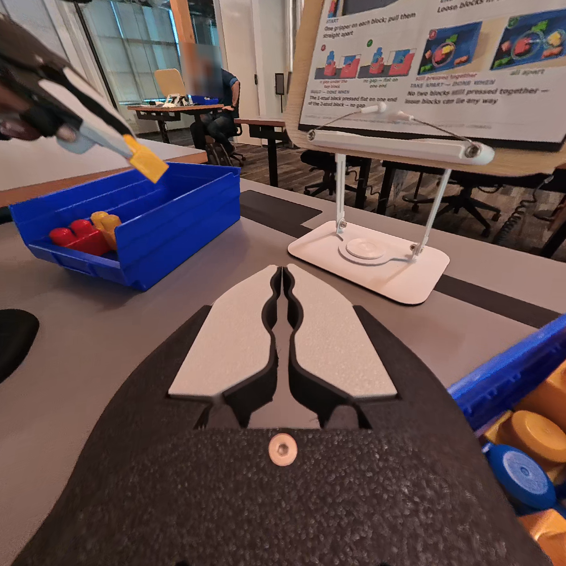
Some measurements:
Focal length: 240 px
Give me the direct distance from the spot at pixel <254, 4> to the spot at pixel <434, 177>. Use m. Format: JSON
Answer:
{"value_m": 3.990}
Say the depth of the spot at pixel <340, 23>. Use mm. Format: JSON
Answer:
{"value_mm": 288}
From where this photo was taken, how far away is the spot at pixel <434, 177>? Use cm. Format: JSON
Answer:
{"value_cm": 310.1}
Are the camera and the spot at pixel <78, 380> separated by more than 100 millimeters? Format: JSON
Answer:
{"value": true}
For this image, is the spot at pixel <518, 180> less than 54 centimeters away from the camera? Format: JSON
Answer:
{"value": false}
